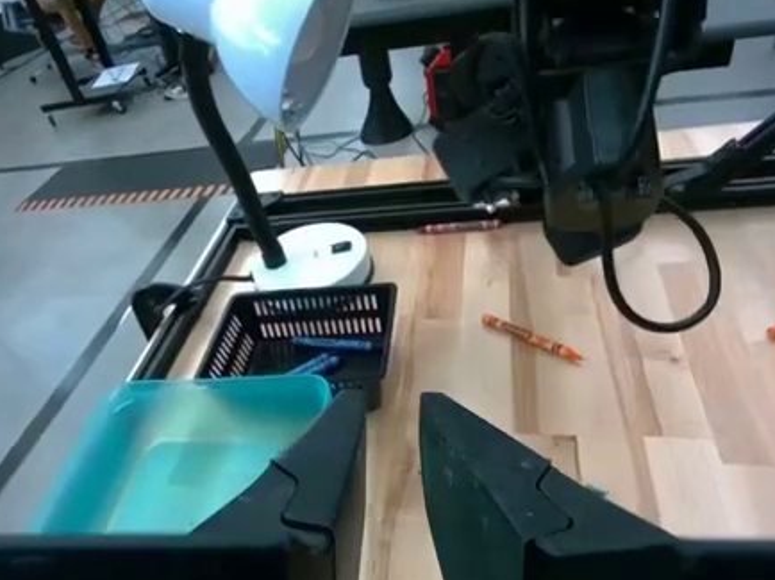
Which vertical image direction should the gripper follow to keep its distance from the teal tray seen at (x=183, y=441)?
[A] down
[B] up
B
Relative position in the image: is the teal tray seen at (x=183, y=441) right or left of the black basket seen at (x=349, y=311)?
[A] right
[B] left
B
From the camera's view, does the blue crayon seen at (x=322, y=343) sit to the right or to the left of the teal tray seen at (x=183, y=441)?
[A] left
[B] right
B
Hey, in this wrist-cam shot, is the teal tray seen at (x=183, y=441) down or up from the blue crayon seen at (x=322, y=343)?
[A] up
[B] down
B
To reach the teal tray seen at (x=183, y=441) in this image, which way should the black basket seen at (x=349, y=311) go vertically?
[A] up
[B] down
B
